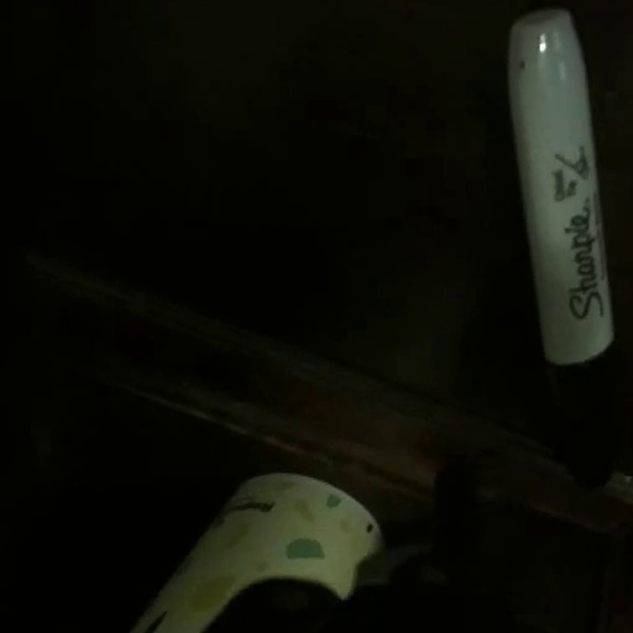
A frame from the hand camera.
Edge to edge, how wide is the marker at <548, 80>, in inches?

0.7

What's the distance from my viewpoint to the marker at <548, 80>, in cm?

20.4

